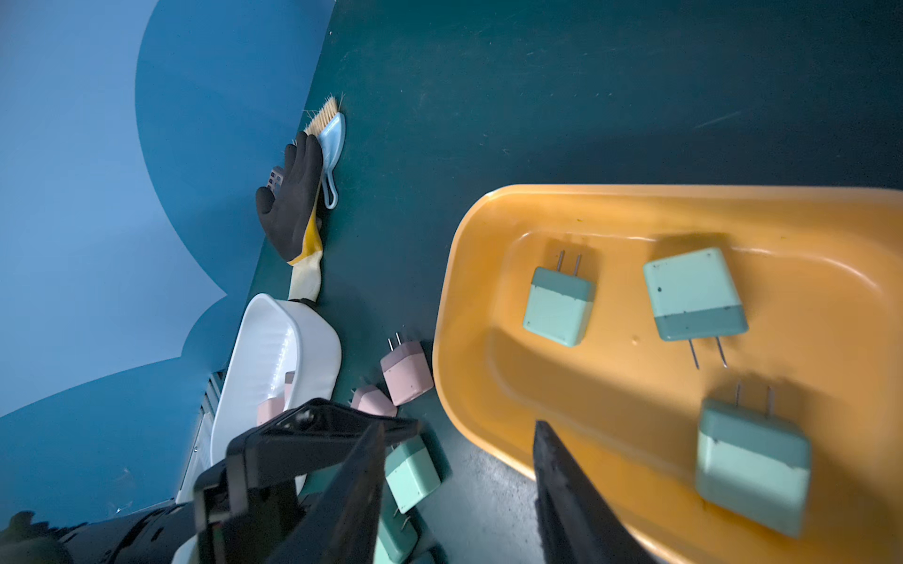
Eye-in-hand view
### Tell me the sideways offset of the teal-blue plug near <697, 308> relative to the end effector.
Probably 13.3cm right.

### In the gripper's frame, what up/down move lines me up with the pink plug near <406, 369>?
Go 12.9cm down.

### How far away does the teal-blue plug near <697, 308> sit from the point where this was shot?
It's 17.7cm away.

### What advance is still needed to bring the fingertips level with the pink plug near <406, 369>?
17.0cm.

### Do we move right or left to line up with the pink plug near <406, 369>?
I'd say left.

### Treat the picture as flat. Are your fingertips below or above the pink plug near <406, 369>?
In the picture, the fingertips are below the pink plug near <406, 369>.

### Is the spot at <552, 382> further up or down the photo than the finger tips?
In the photo, the spot at <552, 382> appears further up.

